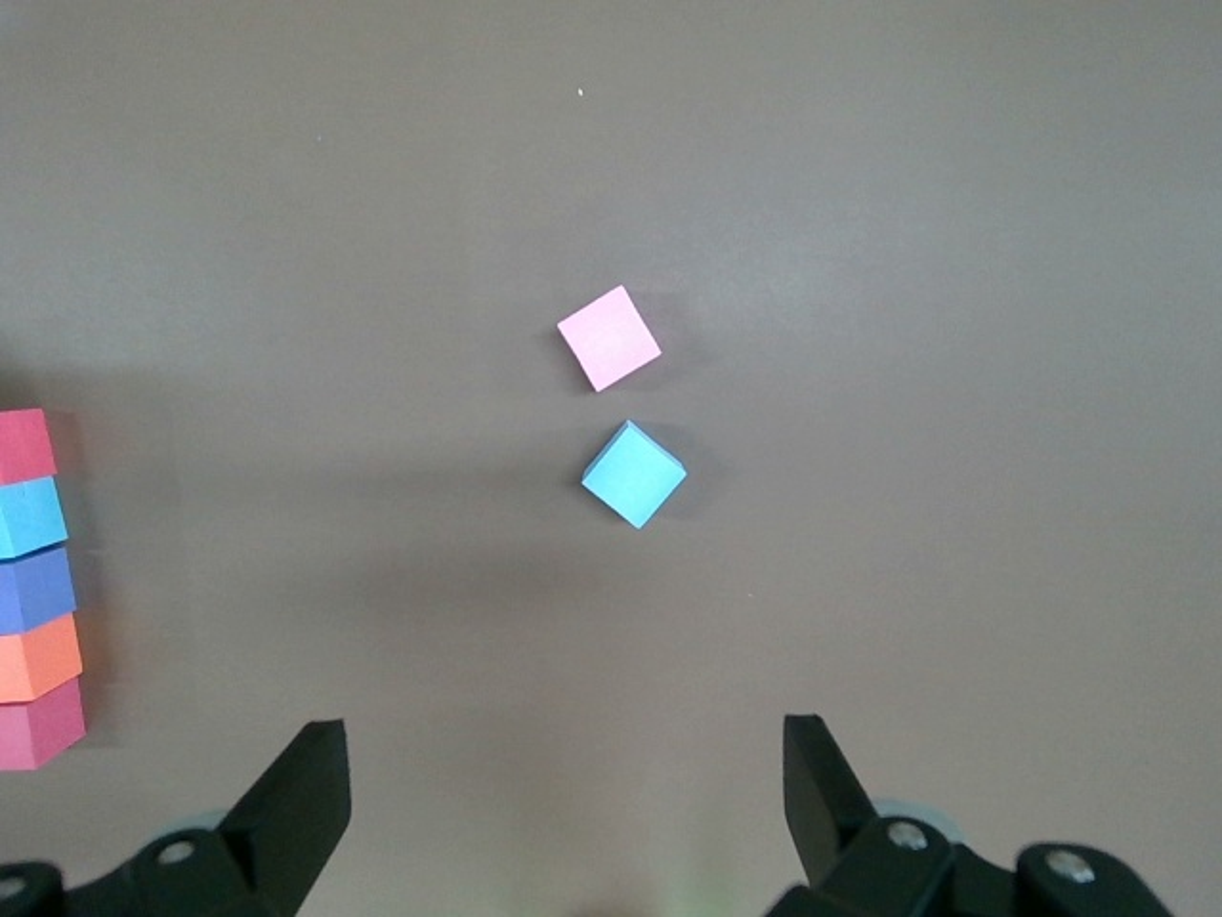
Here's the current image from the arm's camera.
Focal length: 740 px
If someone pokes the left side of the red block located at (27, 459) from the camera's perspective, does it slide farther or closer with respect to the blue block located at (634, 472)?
closer

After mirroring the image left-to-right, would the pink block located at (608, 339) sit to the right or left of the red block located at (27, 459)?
left

